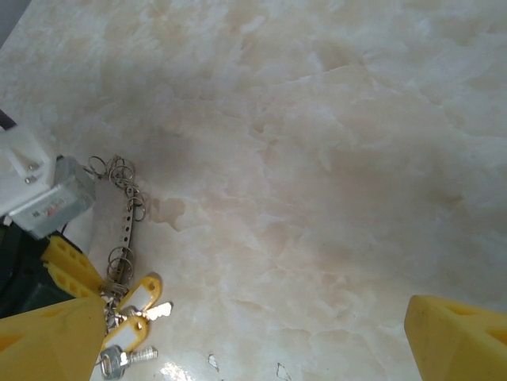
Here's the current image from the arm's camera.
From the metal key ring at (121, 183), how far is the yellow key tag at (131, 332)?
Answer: Roughly 14.3 centimeters
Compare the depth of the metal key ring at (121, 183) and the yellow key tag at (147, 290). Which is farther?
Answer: The metal key ring
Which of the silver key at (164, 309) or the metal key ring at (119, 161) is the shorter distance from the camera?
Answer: The silver key
